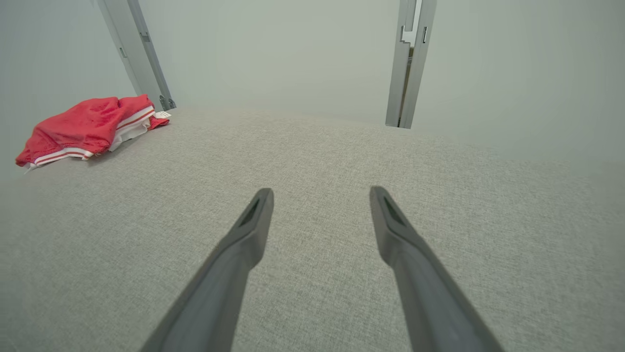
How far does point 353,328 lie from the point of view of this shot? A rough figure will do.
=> About 0.16 meters
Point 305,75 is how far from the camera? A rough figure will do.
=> About 0.77 meters
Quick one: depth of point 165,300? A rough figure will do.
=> About 0.19 meters
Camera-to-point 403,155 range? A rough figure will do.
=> About 0.33 meters
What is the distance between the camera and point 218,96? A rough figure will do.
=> About 0.99 meters
